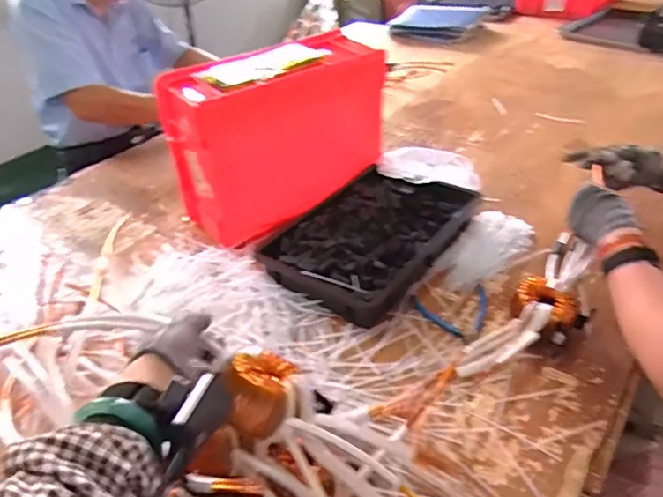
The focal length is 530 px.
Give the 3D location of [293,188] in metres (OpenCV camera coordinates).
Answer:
(-0.072, -0.113, 0.989)

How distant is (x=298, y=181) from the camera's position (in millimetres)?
987

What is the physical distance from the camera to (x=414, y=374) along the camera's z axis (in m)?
0.718

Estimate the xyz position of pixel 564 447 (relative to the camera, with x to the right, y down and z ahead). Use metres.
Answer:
(0.276, 0.235, 0.628)

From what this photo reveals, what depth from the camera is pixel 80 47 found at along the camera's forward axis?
133.8cm

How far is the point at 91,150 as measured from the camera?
4.680ft

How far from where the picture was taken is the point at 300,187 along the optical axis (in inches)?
39.19

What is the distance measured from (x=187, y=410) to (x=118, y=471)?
0.227 feet

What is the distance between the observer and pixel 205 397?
1.317 ft

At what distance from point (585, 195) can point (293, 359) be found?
497 mm

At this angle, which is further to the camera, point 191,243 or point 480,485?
point 191,243

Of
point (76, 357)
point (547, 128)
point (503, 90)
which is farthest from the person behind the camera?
point (503, 90)

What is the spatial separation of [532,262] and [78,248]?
0.872 metres

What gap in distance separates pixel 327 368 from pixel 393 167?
1.474 ft

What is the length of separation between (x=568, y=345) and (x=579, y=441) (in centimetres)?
13.8

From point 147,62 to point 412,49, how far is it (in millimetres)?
931

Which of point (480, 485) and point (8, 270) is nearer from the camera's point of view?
point (480, 485)

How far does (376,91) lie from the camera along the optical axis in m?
1.006

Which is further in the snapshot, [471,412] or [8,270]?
[8,270]

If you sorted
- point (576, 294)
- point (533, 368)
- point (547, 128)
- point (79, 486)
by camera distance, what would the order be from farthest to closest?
point (547, 128), point (576, 294), point (533, 368), point (79, 486)

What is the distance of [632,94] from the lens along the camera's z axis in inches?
56.99

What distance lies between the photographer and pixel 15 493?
28.3 centimetres

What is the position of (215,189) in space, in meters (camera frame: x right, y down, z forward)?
(-0.199, -0.101, 0.907)
